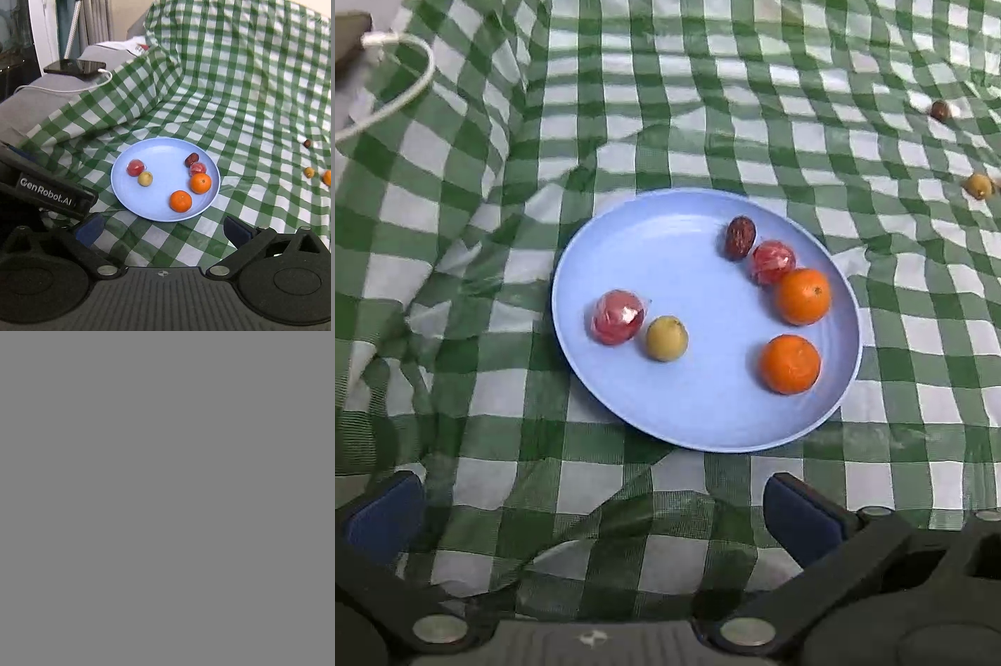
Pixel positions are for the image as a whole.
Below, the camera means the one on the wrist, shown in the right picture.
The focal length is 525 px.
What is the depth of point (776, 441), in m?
0.27
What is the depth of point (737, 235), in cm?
35.2
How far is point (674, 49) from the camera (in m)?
0.52
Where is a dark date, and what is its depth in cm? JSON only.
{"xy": [740, 237], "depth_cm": 35.0}
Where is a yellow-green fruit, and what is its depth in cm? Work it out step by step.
Location: (668, 338)
Opposite edges: (666, 316), (666, 361)
Span in the image = 361 - 316 = 45 px
True span ≈ 2.7 cm
Depth = focal length × true span / span in the image = 525 × 2.7 / 45 = 31.5 cm
